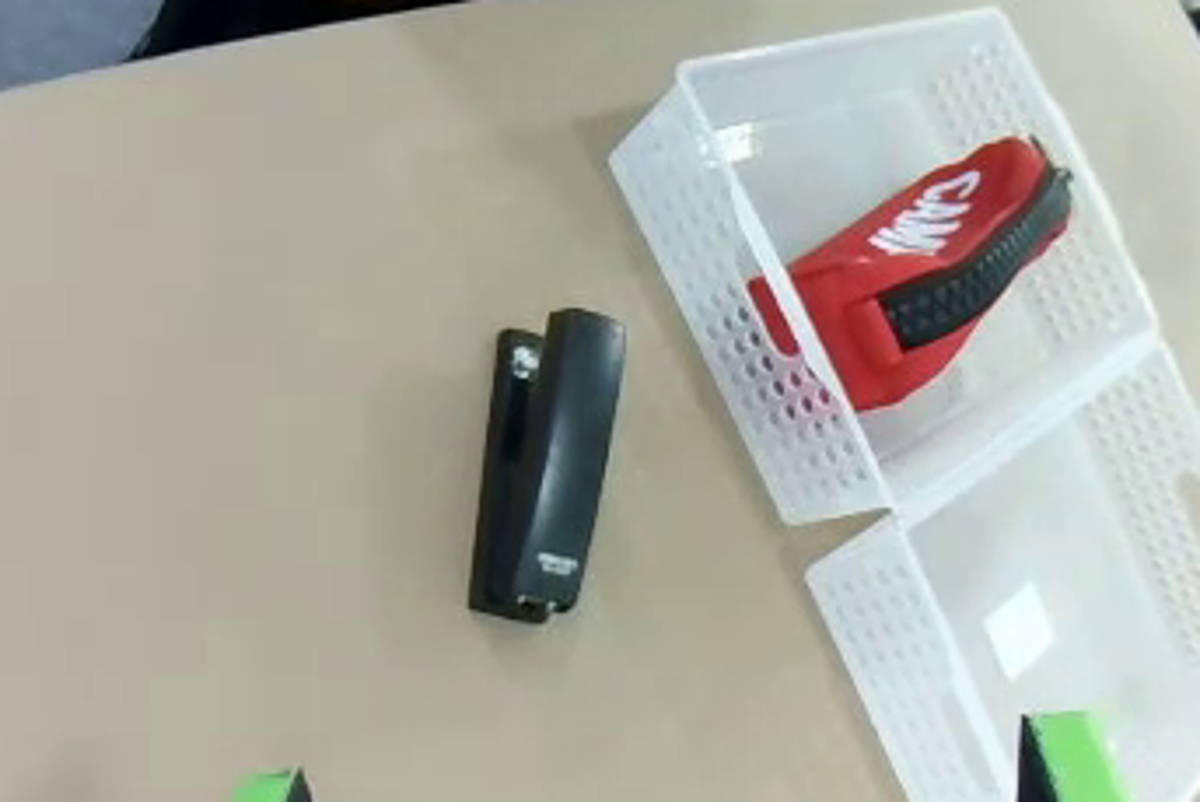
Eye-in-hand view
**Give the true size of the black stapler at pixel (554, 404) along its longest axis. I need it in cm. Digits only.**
11.8

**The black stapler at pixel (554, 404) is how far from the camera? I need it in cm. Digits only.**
46.8

